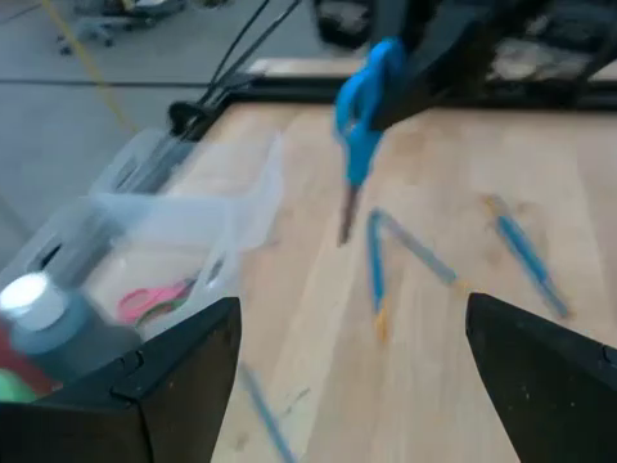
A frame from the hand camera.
Q: Is the blue scissors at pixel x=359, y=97 on the gripper's right or left side? Reply in plain English.
A: Right, no doubt.
Q: Along the viewing direction, how far away is the blue scissors? Reply in plain English.
A: About 21 centimetres from the camera.
